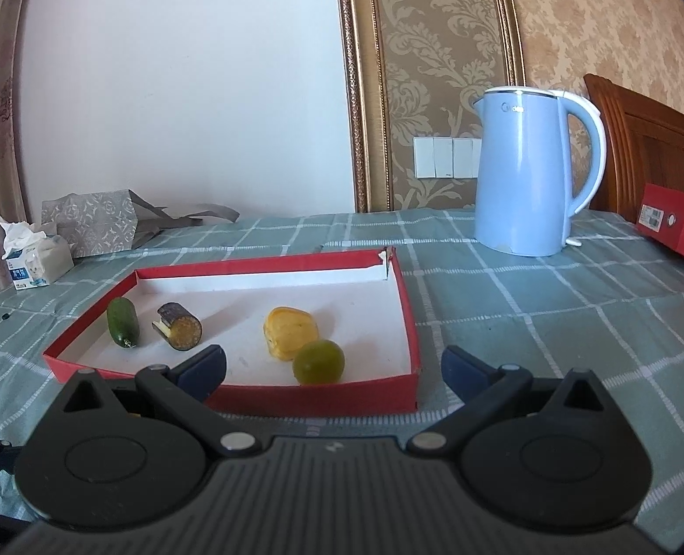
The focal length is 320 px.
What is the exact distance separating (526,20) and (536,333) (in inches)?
31.36

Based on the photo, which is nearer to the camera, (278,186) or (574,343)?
(574,343)

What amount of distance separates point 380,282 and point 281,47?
0.654 metres

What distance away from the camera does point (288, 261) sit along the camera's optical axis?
35.0cm

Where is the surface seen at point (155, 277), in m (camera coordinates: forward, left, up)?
(0.360, 0.232, -0.001)

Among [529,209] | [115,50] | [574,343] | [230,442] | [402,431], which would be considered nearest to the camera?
[230,442]

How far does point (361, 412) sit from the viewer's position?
7.29 inches

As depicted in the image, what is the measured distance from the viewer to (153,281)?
14.19 inches

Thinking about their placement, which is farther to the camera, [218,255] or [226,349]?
[218,255]

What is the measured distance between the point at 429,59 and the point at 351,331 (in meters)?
0.607

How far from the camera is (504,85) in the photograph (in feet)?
1.866

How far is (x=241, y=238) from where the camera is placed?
1.762 feet

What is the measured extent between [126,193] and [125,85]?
0.482m

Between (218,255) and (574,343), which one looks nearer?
(574,343)

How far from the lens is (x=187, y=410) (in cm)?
6.5

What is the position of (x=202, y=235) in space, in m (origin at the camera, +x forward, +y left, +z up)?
(0.582, 0.268, 0.080)

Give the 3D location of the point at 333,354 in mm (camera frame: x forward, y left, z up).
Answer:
(205, 6, -49)

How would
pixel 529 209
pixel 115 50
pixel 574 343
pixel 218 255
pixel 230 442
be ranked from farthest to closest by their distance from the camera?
pixel 115 50
pixel 218 255
pixel 529 209
pixel 574 343
pixel 230 442

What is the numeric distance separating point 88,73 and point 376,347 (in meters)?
1.128

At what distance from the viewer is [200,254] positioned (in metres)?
0.484

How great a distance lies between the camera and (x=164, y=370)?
87 millimetres

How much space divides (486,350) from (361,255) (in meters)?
0.165

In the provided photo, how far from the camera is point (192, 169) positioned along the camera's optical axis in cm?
76.3
